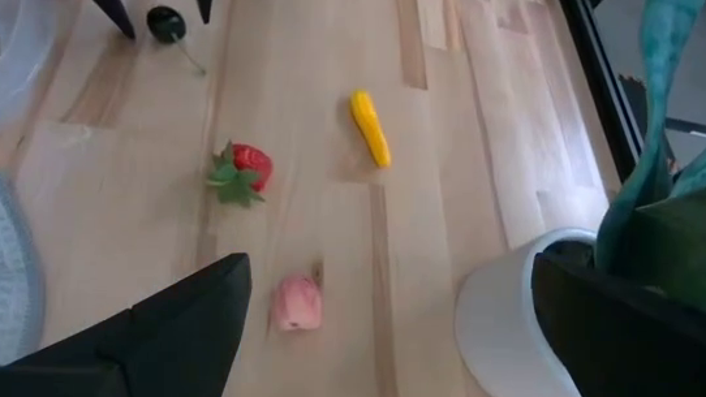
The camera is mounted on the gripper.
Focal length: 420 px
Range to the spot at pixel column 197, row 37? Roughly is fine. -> 31 centimeters
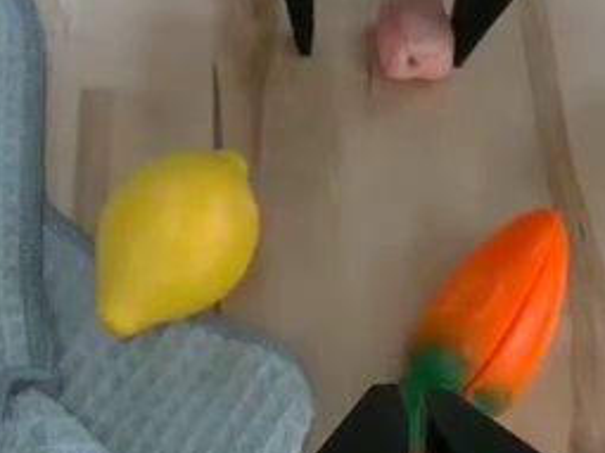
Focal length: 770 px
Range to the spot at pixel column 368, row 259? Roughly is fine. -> 26 centimeters
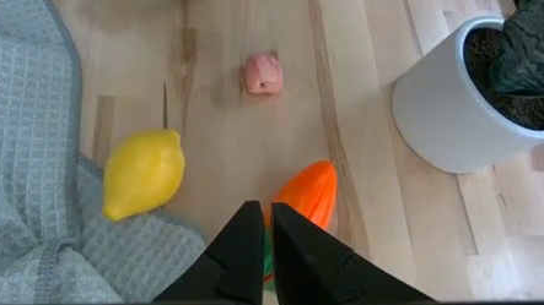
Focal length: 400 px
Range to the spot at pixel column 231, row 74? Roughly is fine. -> 30 centimeters
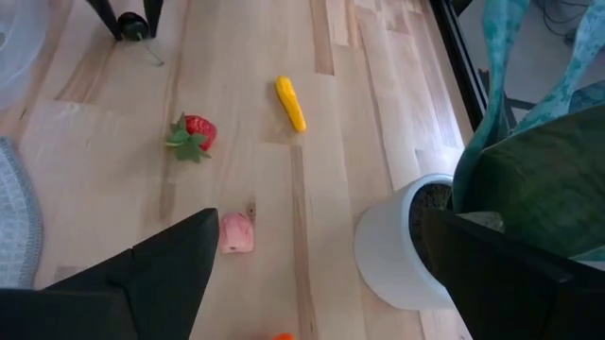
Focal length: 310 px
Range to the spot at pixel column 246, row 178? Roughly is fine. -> 27 centimeters
